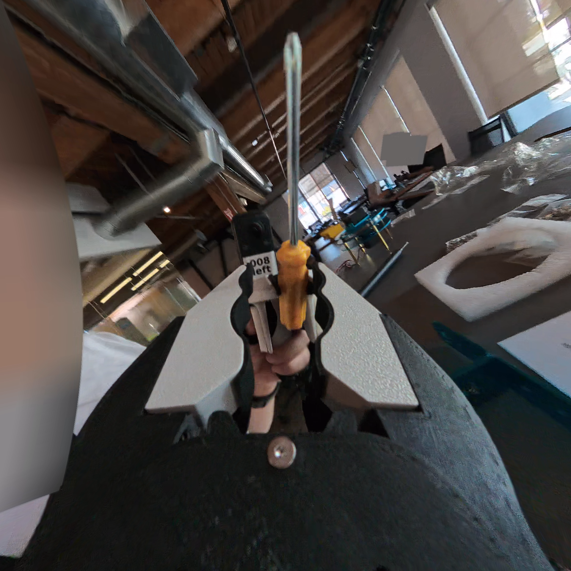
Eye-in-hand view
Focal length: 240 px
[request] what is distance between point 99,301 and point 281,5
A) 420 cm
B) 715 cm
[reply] A
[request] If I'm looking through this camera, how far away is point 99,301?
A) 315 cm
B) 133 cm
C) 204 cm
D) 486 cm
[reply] A
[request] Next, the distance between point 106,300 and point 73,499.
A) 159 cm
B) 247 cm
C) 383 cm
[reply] C
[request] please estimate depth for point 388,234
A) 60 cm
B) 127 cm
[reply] A
